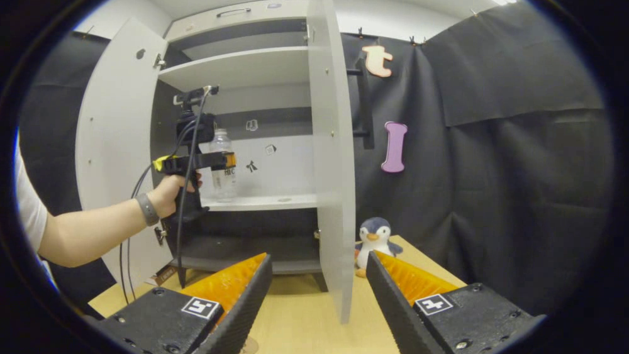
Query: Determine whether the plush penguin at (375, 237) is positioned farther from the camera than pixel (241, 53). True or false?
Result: true
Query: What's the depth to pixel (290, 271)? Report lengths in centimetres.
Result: Estimated at 49.4 cm.
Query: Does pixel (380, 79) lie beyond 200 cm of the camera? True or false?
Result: false
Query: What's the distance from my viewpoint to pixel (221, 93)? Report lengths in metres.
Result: That's 0.668 m.
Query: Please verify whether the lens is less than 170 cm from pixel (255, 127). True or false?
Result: true
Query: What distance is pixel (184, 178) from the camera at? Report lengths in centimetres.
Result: Pixel (184, 178) sits about 30.2 cm away.
